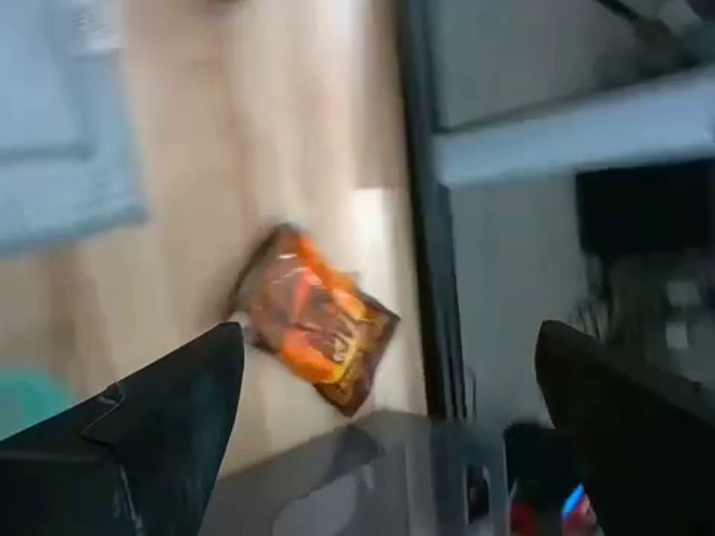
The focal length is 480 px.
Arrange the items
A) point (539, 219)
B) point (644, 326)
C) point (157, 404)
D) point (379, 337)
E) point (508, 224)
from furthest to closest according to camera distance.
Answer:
point (644, 326)
point (539, 219)
point (508, 224)
point (379, 337)
point (157, 404)

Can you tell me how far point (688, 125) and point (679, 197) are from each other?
1.310m

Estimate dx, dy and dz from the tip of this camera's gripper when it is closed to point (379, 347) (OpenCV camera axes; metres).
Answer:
(0.005, 0.038, 0.230)

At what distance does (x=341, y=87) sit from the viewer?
324 millimetres

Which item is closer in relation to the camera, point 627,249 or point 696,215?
point 696,215

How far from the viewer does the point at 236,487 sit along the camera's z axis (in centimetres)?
25.9

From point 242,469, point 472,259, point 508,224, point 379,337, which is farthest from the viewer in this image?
point 508,224

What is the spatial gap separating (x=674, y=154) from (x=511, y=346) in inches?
45.48

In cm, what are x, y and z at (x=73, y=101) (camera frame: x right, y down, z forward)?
(-12.7, -7.5, 21.5)

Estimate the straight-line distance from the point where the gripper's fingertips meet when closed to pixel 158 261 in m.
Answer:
0.176

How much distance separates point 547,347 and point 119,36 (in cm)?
23.9

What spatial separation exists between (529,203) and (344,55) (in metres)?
1.963

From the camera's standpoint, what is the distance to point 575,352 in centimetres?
9.3

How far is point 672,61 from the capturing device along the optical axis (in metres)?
2.505

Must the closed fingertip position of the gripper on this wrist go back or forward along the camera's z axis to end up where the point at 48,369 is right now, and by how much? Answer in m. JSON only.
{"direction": "forward", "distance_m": 0.104}

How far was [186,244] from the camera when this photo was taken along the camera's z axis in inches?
10.03

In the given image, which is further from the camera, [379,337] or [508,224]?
[508,224]

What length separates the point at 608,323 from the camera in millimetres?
2696

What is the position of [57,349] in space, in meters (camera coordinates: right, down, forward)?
(-0.134, 0.036, 0.216)

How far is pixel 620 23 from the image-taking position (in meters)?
2.780

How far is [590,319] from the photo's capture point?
8.343 feet

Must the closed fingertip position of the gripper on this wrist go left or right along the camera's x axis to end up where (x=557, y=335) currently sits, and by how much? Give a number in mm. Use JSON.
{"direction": "right", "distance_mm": 31}

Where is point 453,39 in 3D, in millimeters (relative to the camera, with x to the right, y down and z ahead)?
(351, -835, 1761)

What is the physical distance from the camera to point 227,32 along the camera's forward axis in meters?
0.269

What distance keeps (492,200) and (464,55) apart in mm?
559

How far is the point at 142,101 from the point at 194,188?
1.91 inches

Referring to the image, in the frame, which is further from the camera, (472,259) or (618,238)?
(618,238)
